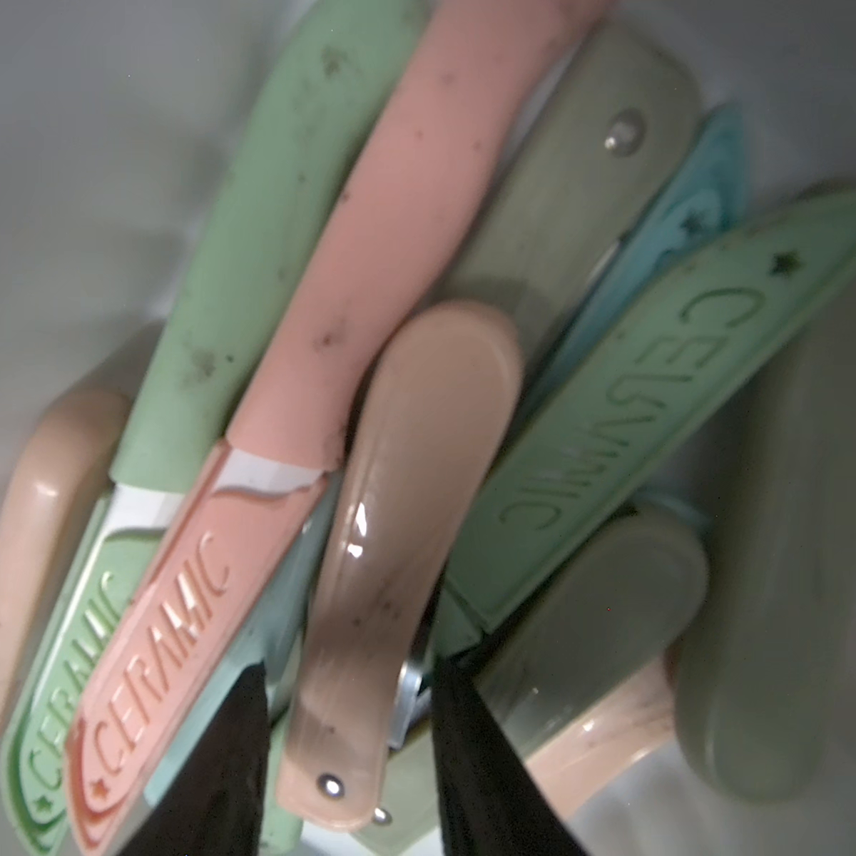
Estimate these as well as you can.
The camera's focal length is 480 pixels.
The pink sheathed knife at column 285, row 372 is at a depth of 2.9 inches.
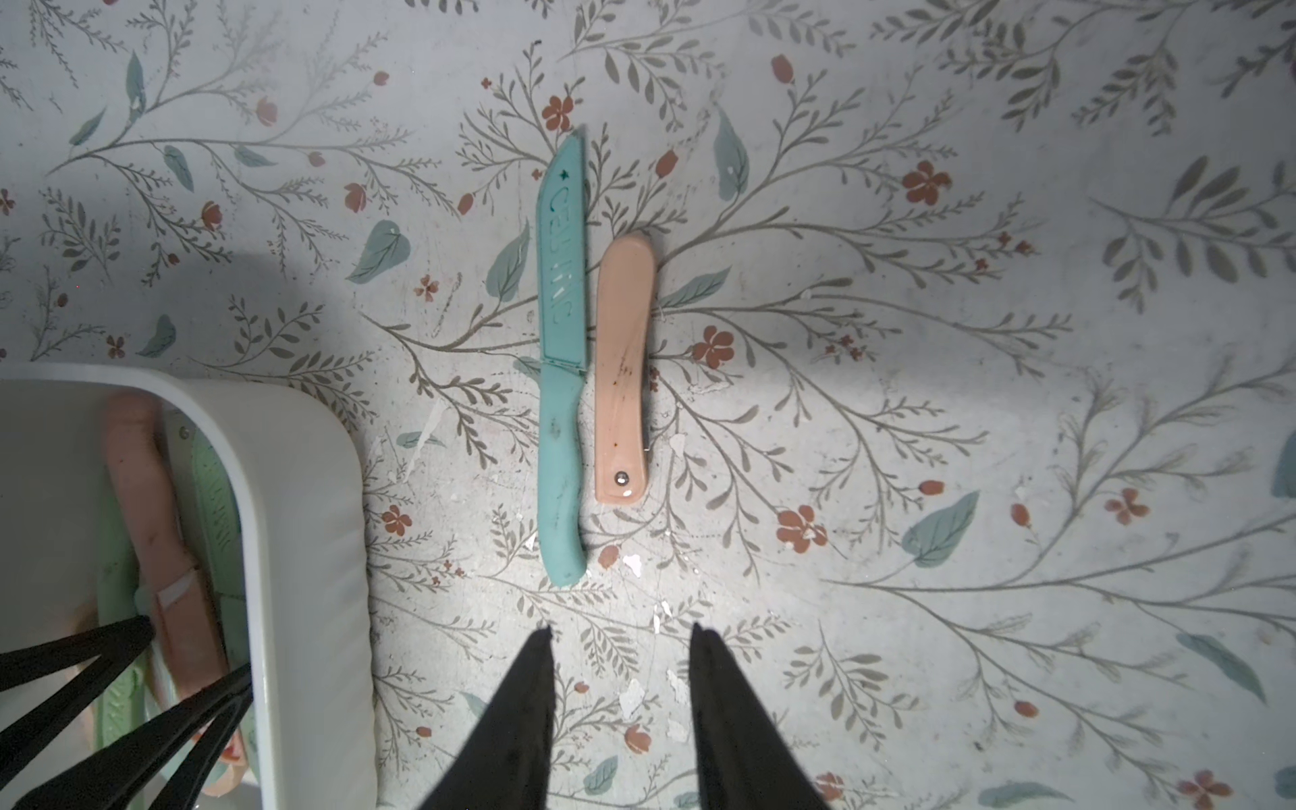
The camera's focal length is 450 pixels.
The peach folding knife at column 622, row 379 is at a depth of 7.1 inches.
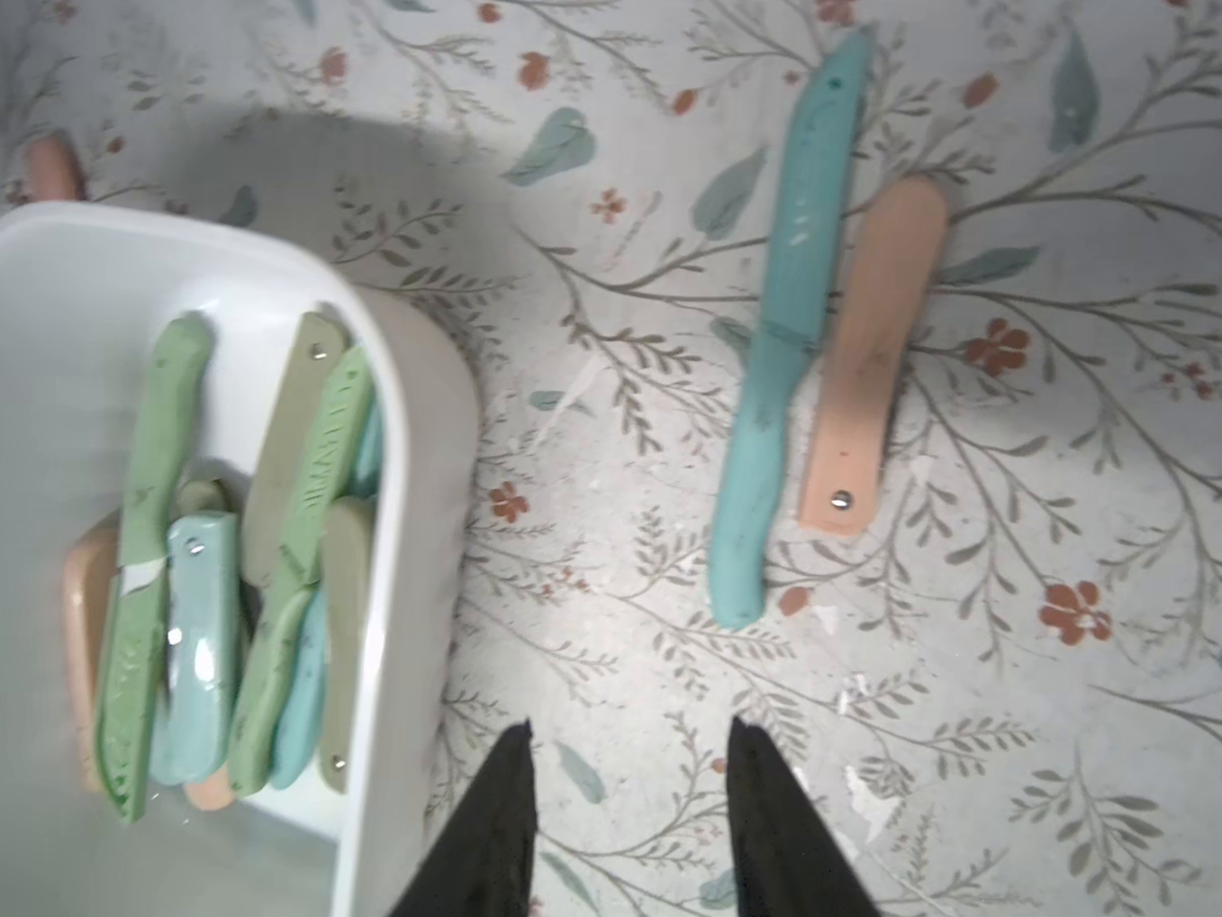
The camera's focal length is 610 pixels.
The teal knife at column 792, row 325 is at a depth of 7.3 inches.
